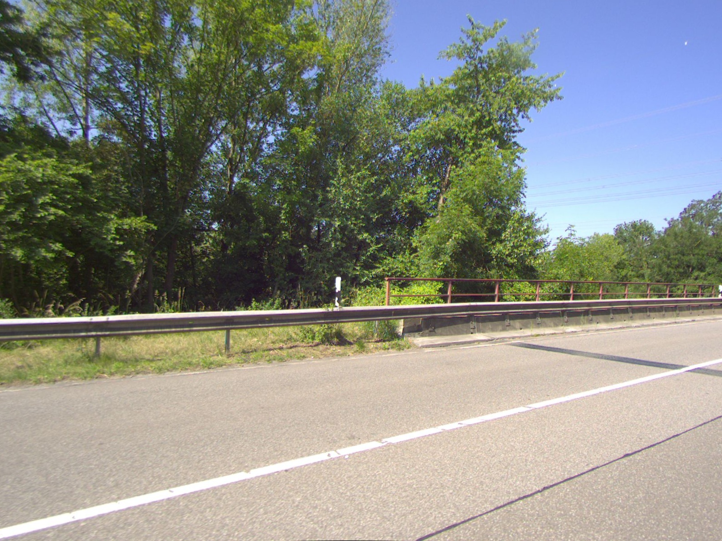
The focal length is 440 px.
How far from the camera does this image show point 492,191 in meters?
17.8

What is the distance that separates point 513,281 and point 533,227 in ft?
19.1

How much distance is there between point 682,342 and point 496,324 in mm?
4076

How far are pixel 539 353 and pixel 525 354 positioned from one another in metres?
0.40

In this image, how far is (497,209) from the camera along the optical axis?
674 inches

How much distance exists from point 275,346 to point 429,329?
3.82 metres

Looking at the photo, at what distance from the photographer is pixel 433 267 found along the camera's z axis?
14857 millimetres

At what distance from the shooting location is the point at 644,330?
489 inches

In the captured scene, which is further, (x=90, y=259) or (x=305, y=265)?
(x=305, y=265)

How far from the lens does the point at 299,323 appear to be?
908 cm

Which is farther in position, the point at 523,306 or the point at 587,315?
the point at 587,315

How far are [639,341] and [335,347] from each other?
711cm

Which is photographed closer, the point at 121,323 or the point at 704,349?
the point at 121,323

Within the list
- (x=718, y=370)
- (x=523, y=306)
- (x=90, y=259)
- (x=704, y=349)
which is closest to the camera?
(x=718, y=370)

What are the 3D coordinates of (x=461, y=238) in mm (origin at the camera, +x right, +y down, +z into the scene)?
(3323, -1034, 14846)

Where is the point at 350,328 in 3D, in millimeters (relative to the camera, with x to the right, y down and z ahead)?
(-226, 1218, 9728)

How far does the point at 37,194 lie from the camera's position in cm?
901

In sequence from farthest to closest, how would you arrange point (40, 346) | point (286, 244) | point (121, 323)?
point (286, 244)
point (40, 346)
point (121, 323)

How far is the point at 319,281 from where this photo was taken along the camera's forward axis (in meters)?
17.3

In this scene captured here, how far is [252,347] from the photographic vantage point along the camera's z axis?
26.1 ft

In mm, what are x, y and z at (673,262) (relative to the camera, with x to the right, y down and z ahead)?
(40926, -1033, 59094)

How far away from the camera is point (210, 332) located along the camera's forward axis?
9649 mm

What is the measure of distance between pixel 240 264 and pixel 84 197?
7.61 metres
